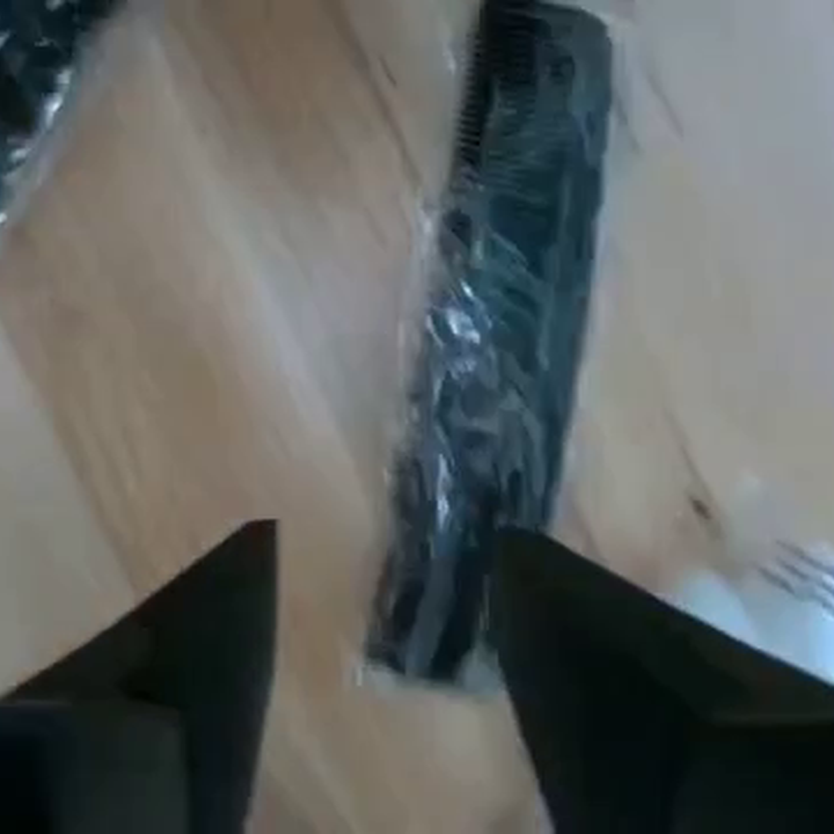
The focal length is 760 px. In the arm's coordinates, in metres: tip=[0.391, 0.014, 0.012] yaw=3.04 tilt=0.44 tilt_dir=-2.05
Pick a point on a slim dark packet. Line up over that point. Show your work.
Slim dark packet: at (494, 348)
Going straight down, the gripper lands at: (353, 531)
Error right in the picture ≈ 0.022 m
Error up in the picture ≈ 0.031 m
Picture right, in the arm's axes = (cos(yaw), sin(yaw)) = (cos(3.04), sin(3.04)) = (-0.995, 0.101)
Picture up, in the arm's axes = (-sin(yaw), cos(yaw)) = (-0.101, -0.995)
Move = error right * picture right + error up * picture up = 0.022 * (-0.995, 0.101) + 0.031 * (-0.101, -0.995) = (-0.025, -0.029) m
Goal = tip + move = (0.391, 0.014) + (-0.025, -0.029) = (0.366, -0.015) m
Distance to move = sqrt((-0.025)^2 + (-0.029)^2) = 0.038 m
Lined up before moving (within 0.02 m)? 0.038 >= 0.02, so no
